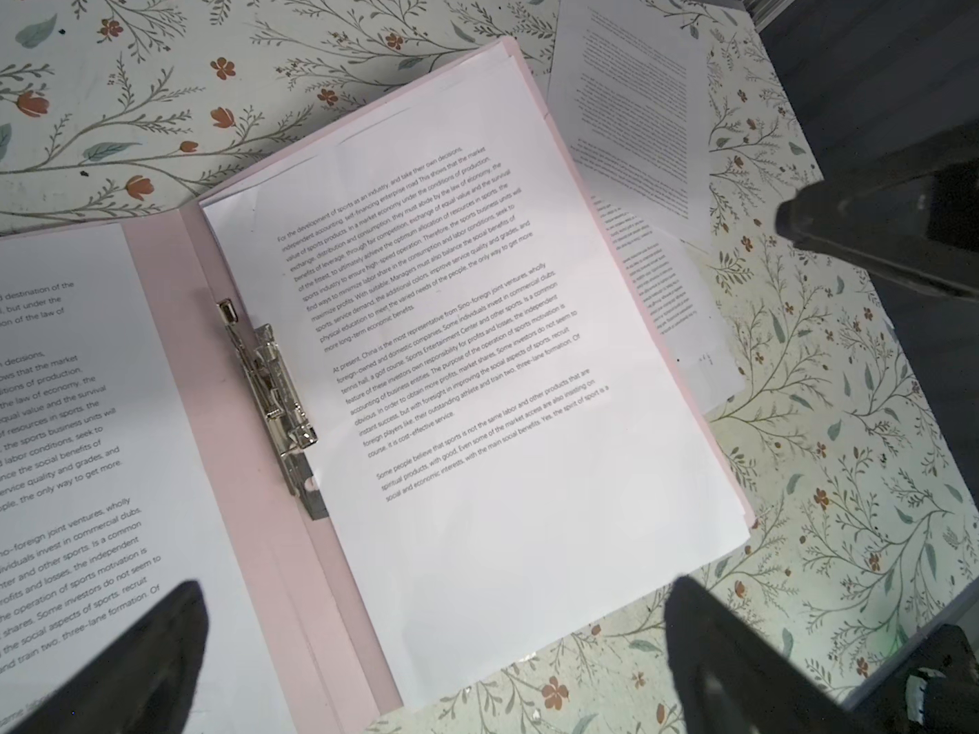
I need to move sideways to line up with the small silver metal clip, and the move is 10.2cm to the left.
Measured against the claw, the pale pink folder lies left.
The depth of the pale pink folder is 25.9cm.
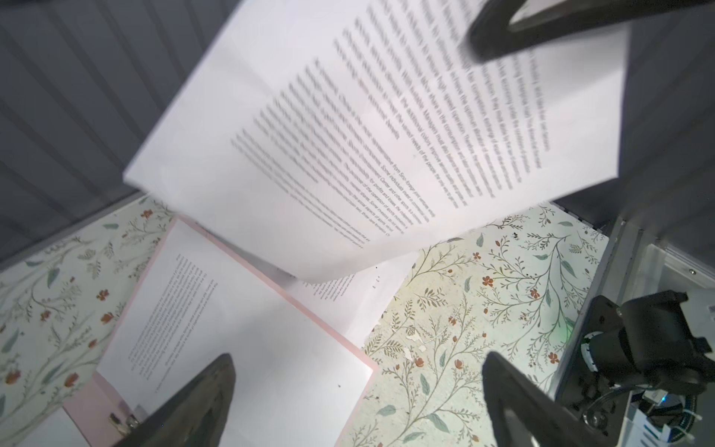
I need to move sideways to line up with the pale pink folder, and the move is 32.9cm to the left.
The depth of the sheet seen at (339, 143) is 14.7cm.
